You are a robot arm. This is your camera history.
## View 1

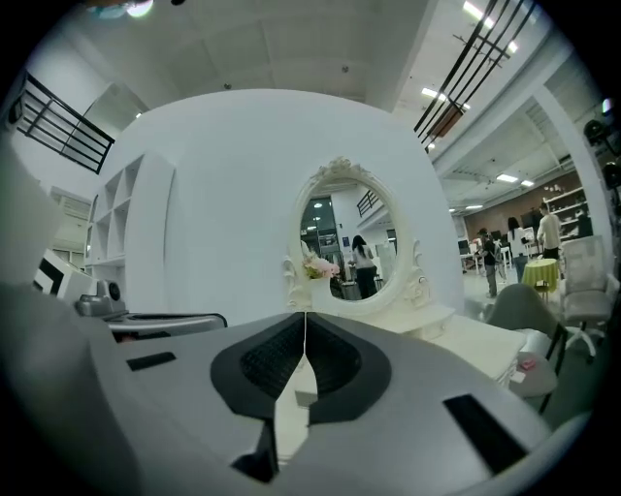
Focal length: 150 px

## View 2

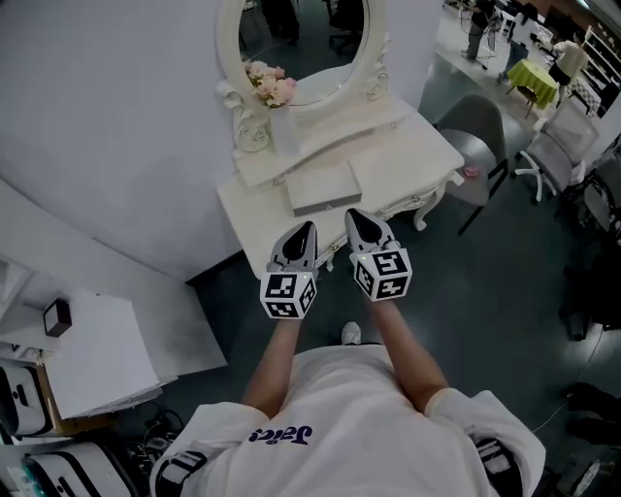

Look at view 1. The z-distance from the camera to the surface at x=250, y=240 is 25 inches.
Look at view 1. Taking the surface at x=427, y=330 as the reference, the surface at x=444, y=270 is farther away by 6 inches.
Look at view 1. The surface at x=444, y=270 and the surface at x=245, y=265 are 38 inches apart.
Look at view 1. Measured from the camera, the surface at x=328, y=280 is 20 inches away.
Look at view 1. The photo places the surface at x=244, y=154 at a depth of 28 inches.
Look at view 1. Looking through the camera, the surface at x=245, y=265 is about 24 inches away.
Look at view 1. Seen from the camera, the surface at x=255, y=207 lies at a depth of 26 inches.
